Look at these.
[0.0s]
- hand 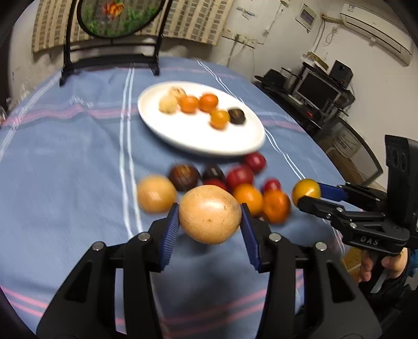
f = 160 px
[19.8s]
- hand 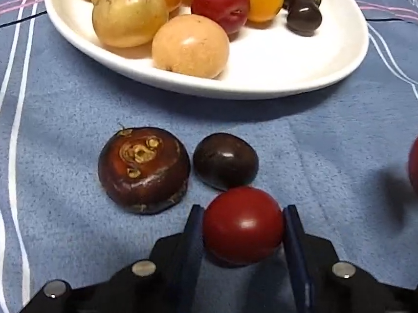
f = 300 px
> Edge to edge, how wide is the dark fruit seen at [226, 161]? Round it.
0.03m
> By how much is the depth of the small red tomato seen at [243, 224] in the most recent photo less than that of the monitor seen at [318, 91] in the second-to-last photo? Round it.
1.03m
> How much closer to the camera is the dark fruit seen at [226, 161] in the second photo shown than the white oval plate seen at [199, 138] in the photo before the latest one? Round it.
0.14m
